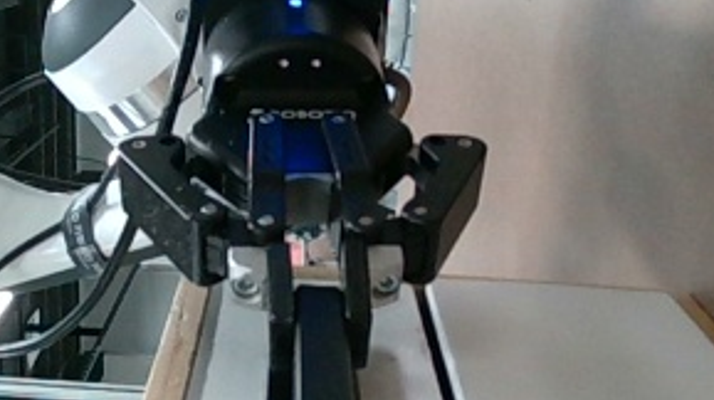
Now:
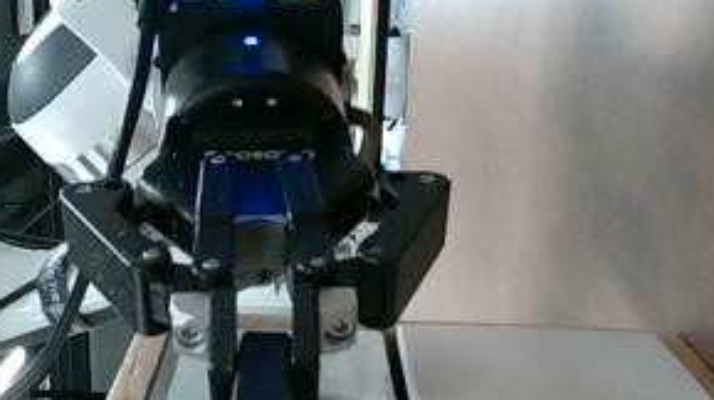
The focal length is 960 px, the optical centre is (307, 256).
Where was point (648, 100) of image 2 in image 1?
[669, 67]
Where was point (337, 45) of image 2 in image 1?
[375, 8]
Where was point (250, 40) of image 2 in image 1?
[294, 2]
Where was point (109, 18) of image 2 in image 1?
out of view
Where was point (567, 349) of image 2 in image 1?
[587, 306]
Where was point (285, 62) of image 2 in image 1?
[326, 24]
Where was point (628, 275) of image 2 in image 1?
[641, 235]
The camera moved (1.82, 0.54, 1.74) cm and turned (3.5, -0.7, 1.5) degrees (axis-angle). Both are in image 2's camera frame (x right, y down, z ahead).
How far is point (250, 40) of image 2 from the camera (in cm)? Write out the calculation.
Same point in image 1: (294, 2)
Lens distortion: small
With the camera's turn undone = (294, 2) rotated by (-3.5, 0.7, -1.5) degrees = (300, 64)
Shift in x = 300 − 250 = 50 px
Pixels from centre = 300 − 307 = -7 px
Depth = (focal length × move right − pixels from centre × move ahead) ÷ shift = (960 × 1.82 − (-7) × 1.74) ÷ 50 = (1747.2 − (-12.18)) ÷ 50 = 1759.38 ÷ 50 = 35.2 cm
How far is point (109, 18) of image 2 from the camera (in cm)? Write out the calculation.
Same point in image 1: out of view, so can't triangulate
Depth ≈ 38.3 cm
